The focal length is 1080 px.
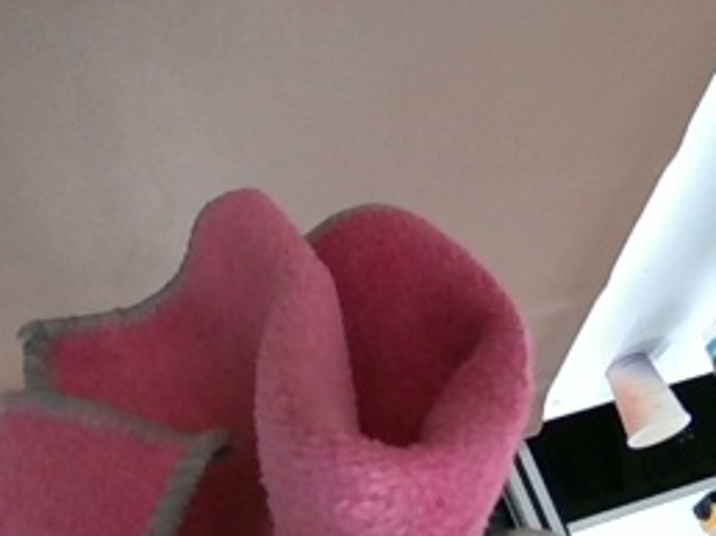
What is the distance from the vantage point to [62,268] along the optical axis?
2.204 feet

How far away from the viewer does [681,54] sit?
713mm

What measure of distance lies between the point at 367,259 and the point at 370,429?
3.2 cm

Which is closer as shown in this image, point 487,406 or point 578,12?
point 487,406

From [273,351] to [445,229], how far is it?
2.058 ft

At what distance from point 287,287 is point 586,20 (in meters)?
0.515

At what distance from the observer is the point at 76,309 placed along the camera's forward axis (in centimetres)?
71.3

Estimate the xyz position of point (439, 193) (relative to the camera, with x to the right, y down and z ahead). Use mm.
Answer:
(58, -51, 749)

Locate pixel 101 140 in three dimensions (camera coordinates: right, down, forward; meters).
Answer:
(-0.136, -0.067, 0.595)

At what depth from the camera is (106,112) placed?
0.581 m

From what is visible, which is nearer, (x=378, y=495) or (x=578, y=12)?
(x=378, y=495)

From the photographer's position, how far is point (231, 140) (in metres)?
0.633

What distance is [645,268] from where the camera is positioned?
968 millimetres

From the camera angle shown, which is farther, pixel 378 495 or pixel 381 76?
pixel 381 76

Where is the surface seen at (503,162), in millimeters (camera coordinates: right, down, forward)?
(102, -72, 747)

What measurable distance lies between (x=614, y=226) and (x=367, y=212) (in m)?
0.705

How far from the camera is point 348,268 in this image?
201mm

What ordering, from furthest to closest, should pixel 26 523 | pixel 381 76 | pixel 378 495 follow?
pixel 381 76, pixel 26 523, pixel 378 495

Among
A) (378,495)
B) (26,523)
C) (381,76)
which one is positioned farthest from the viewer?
(381,76)

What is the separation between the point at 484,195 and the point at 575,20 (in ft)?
0.530

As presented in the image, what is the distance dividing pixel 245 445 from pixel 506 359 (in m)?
0.051

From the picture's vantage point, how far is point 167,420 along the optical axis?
201 mm

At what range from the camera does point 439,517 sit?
15.0 cm
